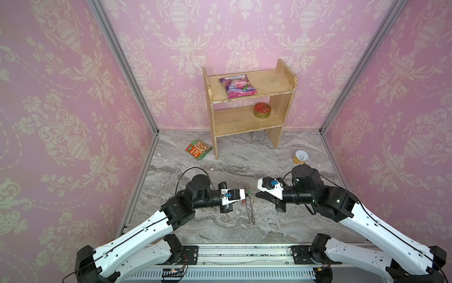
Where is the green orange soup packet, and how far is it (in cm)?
(198, 149), 110.7 cm
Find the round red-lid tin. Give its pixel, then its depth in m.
(261, 110), 0.989 m
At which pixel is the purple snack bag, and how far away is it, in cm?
(236, 86), 77.0 cm
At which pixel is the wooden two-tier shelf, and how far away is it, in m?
(280, 84), 0.837 m
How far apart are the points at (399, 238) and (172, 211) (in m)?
0.577
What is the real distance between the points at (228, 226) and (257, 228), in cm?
13.7
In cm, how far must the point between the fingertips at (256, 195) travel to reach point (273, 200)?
7.3
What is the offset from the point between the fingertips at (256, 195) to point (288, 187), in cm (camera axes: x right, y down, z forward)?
9.4, -4.6, -7.1
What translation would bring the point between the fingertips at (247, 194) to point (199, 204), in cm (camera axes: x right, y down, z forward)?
-15.9, 0.9, -8.3
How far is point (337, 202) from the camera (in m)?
0.460
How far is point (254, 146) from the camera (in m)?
1.144
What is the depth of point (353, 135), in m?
0.974
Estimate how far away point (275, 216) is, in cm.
85.7
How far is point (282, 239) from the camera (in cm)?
78.7
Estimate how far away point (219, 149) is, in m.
1.129
